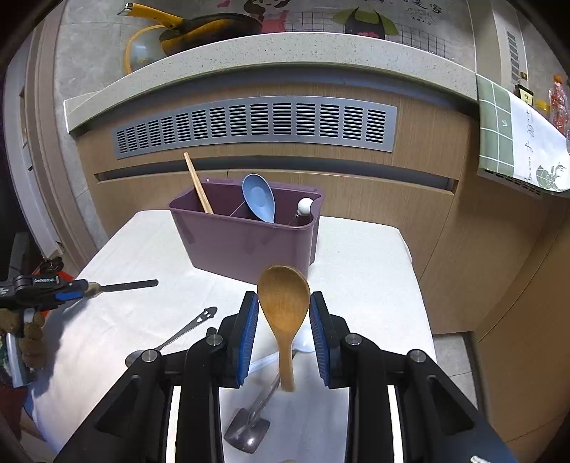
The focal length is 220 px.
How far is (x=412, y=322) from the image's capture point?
222mm

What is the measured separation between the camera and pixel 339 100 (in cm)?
27.8

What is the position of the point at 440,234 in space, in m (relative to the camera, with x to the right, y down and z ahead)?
(0.327, -0.014, 0.371)

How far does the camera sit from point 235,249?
0.250 metres

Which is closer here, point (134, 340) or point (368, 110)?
point (134, 340)

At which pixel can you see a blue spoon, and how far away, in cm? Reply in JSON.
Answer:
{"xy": [259, 198], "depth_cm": 27.2}

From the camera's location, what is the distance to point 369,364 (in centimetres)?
6.3

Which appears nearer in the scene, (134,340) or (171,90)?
(134,340)

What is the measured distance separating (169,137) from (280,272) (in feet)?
1.268

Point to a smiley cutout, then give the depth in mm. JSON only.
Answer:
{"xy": [185, 331], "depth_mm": 224}

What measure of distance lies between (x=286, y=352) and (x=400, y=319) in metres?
0.190

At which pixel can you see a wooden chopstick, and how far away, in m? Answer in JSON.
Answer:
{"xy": [198, 183], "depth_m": 0.297}

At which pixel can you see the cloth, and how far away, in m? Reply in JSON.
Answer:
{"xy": [356, 285], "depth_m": 0.277}

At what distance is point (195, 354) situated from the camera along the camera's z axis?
6.8 centimetres

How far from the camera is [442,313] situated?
52.0 cm

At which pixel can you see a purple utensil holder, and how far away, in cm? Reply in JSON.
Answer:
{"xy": [246, 239], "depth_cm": 23.3}

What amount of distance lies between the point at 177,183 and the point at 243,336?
0.423 metres

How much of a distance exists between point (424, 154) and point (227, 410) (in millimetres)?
445

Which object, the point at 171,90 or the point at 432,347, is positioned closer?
the point at 432,347

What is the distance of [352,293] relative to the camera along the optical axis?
0.873 ft

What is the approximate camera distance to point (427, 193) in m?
0.331

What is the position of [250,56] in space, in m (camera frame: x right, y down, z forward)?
(-0.049, -0.272, 0.235)

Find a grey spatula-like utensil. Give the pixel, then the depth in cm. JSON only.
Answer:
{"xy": [249, 424], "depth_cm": 14.3}
